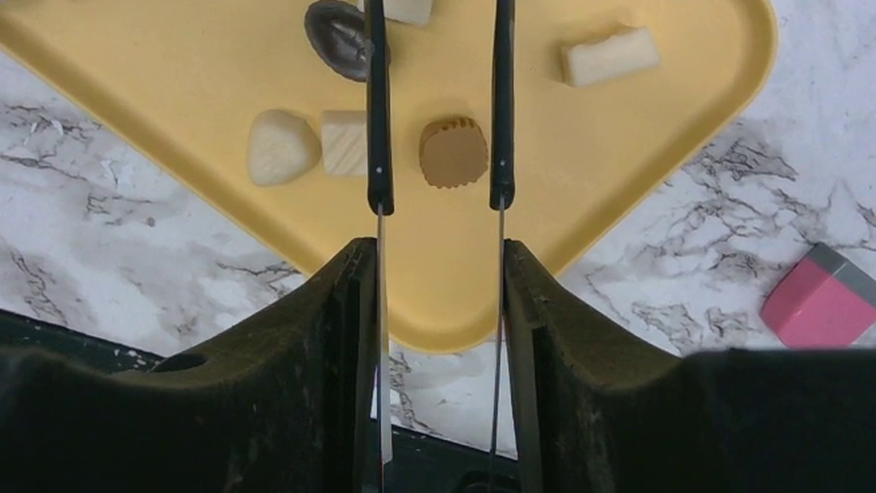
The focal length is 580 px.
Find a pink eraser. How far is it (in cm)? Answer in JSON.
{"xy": [827, 300], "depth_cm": 27.9}
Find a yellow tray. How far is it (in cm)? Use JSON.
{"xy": [166, 40], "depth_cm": 22.9}
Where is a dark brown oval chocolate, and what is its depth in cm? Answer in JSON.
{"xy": [335, 17], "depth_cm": 21.4}
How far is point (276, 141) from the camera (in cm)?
23.5
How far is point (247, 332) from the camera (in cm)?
8.5
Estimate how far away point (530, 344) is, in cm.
8.4
